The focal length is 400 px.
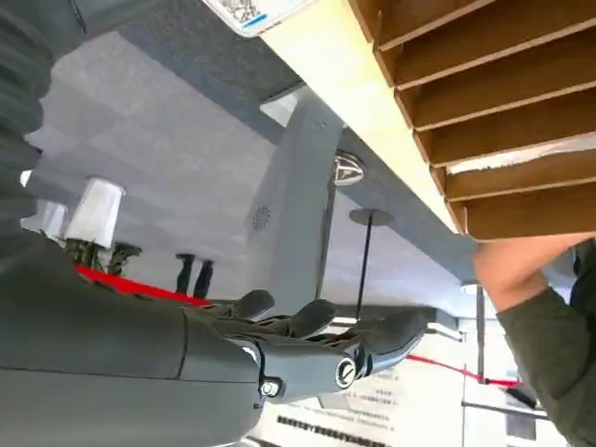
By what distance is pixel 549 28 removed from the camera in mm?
164

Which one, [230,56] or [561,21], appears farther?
[230,56]

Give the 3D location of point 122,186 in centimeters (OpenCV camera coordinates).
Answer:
(-115.2, -24.1, 266.2)

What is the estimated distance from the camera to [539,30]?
166 mm

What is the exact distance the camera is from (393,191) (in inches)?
85.18

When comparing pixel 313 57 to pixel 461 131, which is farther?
pixel 313 57

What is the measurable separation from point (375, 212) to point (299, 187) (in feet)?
3.87

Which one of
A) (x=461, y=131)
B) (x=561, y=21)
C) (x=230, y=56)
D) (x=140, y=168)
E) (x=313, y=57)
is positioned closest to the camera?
(x=561, y=21)

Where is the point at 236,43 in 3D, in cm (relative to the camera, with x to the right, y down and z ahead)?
(-20.1, -58.5, 131.1)

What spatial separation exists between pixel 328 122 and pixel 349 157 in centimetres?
37.2

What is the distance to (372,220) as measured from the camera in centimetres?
253.4

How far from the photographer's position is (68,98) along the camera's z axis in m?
1.77

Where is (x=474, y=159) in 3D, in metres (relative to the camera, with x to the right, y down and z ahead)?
(0.097, -0.035, 0.220)

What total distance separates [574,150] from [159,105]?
1.74 meters

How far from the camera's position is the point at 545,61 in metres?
0.18

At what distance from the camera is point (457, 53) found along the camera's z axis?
0.622ft

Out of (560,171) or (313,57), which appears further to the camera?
(313,57)

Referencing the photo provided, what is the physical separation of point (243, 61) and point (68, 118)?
1.05 metres

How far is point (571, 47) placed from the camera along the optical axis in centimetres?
17.9

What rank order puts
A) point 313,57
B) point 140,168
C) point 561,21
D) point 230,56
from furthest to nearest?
point 140,168, point 230,56, point 313,57, point 561,21

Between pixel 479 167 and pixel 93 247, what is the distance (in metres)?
2.67

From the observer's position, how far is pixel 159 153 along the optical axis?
2133 mm

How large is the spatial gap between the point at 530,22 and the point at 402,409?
481.5 cm
